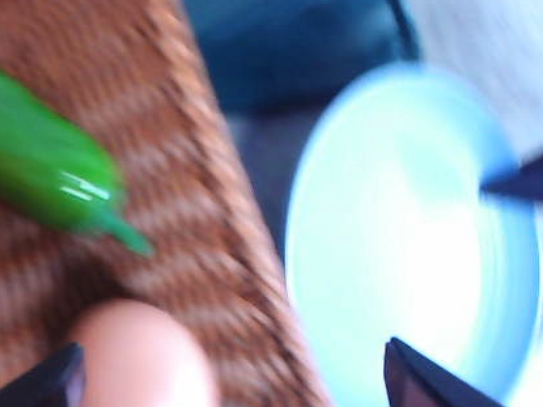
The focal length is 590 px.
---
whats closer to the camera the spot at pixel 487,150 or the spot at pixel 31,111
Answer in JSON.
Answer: {"answer": "spot at pixel 31,111"}
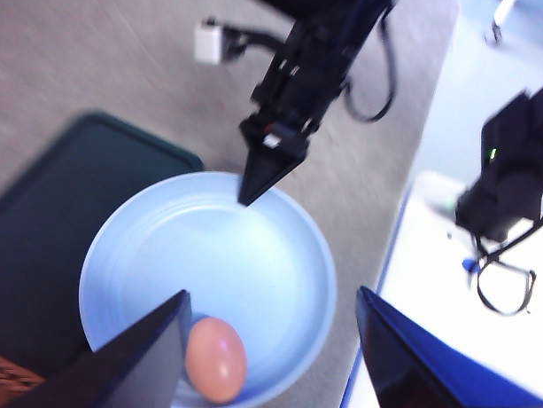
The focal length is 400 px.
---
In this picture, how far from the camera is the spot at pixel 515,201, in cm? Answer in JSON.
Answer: {"answer_cm": 35.7}
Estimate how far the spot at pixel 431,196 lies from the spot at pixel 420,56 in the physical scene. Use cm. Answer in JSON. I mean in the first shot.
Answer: {"answer_cm": 11.7}
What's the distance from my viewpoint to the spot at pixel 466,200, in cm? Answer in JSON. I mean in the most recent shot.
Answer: {"answer_cm": 44.4}
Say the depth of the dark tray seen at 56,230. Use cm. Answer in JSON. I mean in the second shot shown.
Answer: {"answer_cm": 39.7}
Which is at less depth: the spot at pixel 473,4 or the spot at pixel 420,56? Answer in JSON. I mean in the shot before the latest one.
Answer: {"answer": "spot at pixel 420,56"}
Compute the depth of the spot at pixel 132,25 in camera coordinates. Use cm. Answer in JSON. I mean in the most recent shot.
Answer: {"answer_cm": 58.7}
